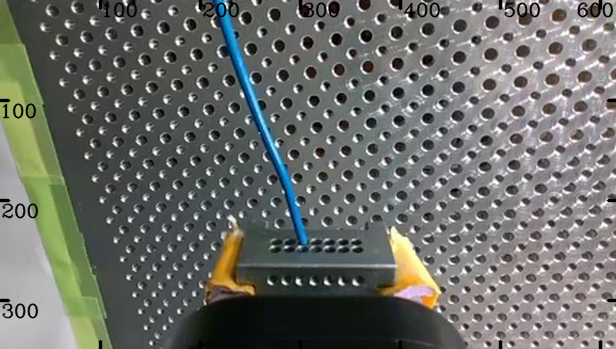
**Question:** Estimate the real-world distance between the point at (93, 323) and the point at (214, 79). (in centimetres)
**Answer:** 28.8 cm

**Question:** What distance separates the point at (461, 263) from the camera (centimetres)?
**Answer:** 36.0 cm

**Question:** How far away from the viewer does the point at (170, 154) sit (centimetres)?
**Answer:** 35.0 cm

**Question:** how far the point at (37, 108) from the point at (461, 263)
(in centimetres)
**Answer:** 36.3 cm

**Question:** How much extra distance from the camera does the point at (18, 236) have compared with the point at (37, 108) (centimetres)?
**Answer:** 6.2 cm

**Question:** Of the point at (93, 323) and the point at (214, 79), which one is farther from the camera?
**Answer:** the point at (93, 323)

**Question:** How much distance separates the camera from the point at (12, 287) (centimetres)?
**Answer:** 44.3 cm

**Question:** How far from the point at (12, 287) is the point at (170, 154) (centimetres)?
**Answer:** 24.6 cm

